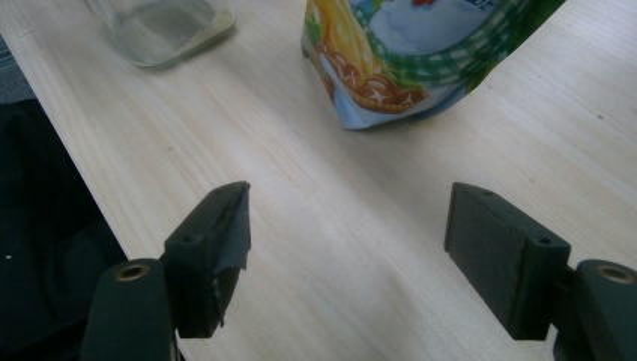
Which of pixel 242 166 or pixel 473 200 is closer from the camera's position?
pixel 473 200

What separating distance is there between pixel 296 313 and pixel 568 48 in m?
0.238

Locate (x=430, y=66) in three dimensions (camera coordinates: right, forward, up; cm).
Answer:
(4.3, 12.4, 4.4)

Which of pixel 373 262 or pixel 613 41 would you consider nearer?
pixel 373 262

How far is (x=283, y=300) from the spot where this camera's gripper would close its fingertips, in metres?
0.047

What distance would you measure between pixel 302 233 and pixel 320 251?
0.011m

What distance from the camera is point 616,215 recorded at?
6.00 inches

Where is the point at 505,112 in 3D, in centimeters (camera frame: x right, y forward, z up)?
(10.6, 18.2, 3.9)

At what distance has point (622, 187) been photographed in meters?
0.160

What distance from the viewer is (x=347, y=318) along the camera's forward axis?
12.5cm

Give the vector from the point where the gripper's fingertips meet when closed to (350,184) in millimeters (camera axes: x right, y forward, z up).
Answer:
(7, 42, 7)

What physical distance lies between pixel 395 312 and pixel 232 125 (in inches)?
4.63

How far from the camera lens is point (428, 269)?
13.6 cm

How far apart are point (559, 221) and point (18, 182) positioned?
1.188 ft

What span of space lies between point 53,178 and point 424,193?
0.932ft

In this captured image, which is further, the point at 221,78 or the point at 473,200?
the point at 221,78

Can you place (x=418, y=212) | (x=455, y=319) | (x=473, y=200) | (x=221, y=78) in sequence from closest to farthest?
(x=473, y=200) → (x=455, y=319) → (x=418, y=212) → (x=221, y=78)

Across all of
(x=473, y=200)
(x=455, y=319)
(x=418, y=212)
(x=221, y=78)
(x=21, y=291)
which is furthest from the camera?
(x=21, y=291)

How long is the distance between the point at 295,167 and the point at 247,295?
0.203 feet

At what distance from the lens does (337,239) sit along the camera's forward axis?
14.1 cm

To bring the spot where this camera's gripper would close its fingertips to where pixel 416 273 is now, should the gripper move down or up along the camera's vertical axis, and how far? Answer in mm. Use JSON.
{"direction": "down", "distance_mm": 30}

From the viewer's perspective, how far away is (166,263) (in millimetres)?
65

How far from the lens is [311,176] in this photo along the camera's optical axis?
156 millimetres

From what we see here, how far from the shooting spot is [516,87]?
192mm

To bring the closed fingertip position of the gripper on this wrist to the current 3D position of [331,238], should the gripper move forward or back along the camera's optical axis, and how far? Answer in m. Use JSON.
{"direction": "forward", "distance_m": 0.029}

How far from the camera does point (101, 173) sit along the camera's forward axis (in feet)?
0.505

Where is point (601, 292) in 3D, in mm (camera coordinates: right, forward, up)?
(51, 58, -20)
